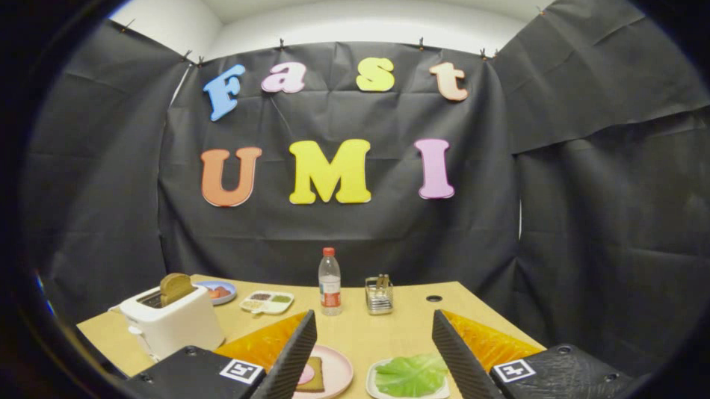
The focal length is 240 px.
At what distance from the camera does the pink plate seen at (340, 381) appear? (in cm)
Roughly 31.1 centimeters.

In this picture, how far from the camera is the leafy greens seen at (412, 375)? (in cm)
I'd say 30.9 centimeters.

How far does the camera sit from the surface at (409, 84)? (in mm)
It's 1075 millimeters away.

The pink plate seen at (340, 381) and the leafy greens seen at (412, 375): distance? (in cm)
The distance is about 13.2 centimeters.

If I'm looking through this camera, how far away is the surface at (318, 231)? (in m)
The depth is 1.022 meters.

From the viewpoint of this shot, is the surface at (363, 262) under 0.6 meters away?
nope

